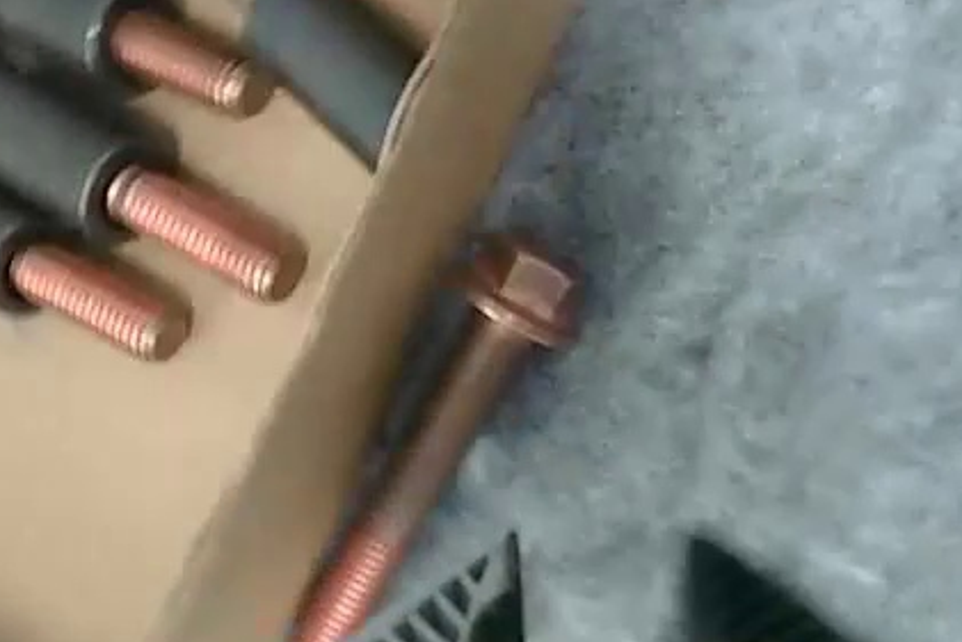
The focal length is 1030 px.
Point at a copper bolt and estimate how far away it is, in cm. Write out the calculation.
Pixel: (51, 277)
Opposite edges: (14, 257), (180, 344)
Apparent size = sqrt((180 - 14)**2 + (344 - 257)**2) = 187 px
Real size ~ 3.1 cm
Depth = focal length * real size / apparent size = 1030 * 3.1 / 187 = 17.1 cm
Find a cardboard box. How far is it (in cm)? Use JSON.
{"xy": [110, 524], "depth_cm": 17.5}
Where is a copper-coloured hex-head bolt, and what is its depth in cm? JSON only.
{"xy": [526, 295], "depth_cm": 14.1}
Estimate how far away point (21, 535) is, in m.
0.180
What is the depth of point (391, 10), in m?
0.158
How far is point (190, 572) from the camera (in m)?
0.129
